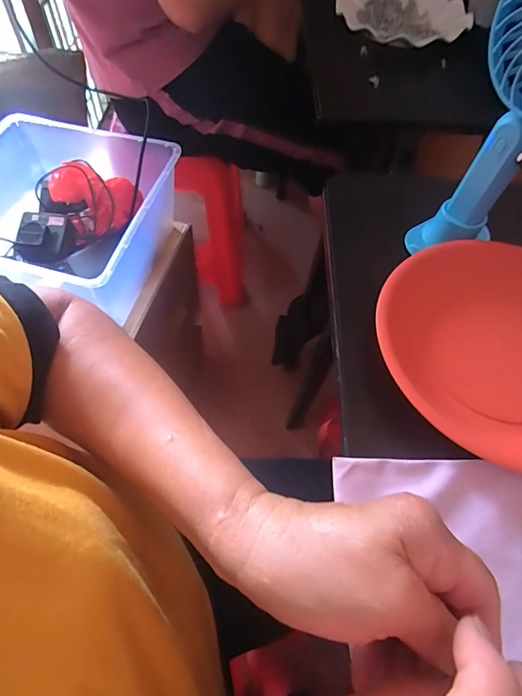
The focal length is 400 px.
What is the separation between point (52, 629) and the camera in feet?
0.483

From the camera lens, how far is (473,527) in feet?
0.837

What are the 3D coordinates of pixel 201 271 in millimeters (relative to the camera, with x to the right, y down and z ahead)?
(-168, -213, 1100)

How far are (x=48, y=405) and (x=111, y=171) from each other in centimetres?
54.2

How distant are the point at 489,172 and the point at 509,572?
0.278 metres

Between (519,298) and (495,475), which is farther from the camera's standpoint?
(519,298)

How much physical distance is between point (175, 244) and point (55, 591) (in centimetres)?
63.5

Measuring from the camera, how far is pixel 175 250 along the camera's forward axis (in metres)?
0.720

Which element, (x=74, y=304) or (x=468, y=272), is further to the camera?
(x=468, y=272)

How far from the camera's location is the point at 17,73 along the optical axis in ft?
2.955

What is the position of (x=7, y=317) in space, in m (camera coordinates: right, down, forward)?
(-0.149, -0.018, 0.225)

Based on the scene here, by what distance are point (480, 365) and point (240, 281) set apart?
905 mm

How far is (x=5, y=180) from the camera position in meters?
0.653

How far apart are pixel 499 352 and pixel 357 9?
22.28 inches

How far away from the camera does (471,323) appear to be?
0.329m

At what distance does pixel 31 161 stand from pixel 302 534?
2.577 ft

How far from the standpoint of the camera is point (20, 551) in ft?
0.485

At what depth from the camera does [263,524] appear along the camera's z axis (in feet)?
0.593

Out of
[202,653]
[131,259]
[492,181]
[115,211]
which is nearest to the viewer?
[202,653]

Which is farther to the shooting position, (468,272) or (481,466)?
(468,272)

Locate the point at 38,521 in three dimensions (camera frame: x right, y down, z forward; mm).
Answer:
(-94, 73, 162)

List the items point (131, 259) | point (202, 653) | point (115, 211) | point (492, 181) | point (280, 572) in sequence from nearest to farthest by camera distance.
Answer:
1. point (280, 572)
2. point (202, 653)
3. point (492, 181)
4. point (131, 259)
5. point (115, 211)

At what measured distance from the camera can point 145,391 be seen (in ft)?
0.781
